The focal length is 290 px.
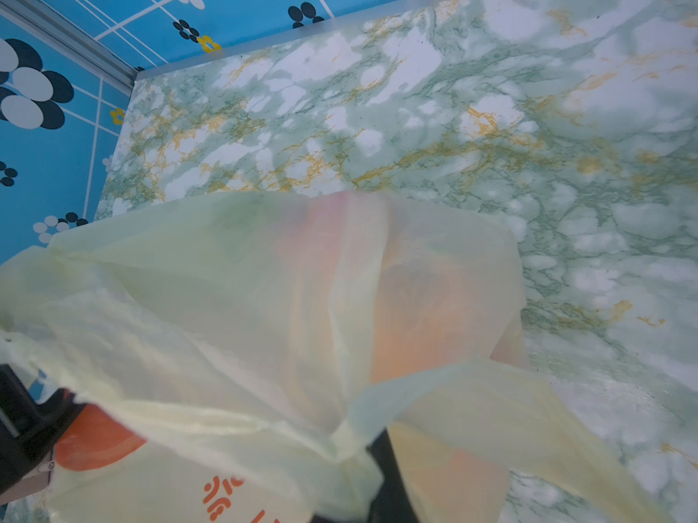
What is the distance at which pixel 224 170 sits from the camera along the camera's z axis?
387 millimetres

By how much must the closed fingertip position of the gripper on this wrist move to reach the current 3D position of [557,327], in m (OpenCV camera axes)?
(0.148, -0.004, 0.114)

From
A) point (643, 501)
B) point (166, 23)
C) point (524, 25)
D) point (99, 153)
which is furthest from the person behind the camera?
point (99, 153)

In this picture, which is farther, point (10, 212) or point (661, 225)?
point (10, 212)

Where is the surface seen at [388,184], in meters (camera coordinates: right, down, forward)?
(0.039, -0.071, 0.286)

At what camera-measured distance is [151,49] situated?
0.52 metres

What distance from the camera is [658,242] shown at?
0.20 metres

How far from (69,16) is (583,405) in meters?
0.84

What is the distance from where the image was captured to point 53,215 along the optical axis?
530 mm

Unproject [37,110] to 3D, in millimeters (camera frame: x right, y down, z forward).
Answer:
(-530, -239, 500)

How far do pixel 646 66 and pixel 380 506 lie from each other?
33.2 cm

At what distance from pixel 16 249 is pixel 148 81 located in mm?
346

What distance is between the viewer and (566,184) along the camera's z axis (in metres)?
0.23

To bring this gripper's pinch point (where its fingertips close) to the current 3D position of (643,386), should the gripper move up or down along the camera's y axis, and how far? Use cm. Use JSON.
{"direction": "down", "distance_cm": 2.6}

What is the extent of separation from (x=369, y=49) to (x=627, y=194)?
284 millimetres

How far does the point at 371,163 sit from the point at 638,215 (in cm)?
21.4

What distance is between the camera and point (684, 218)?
7.61 inches

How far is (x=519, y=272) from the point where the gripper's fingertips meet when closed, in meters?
0.18

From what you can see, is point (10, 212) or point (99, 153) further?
point (99, 153)

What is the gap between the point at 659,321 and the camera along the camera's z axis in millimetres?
188

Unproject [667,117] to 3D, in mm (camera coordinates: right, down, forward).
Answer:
(233, -98, 207)

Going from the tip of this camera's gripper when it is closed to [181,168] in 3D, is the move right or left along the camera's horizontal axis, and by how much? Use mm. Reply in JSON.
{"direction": "left", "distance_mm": 245}

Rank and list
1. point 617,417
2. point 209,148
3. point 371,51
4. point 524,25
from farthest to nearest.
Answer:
point 209,148, point 371,51, point 524,25, point 617,417

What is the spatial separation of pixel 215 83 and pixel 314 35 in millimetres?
169

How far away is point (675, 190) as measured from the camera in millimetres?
198

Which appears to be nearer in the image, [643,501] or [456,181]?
[643,501]

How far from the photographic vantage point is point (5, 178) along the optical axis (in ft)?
1.58
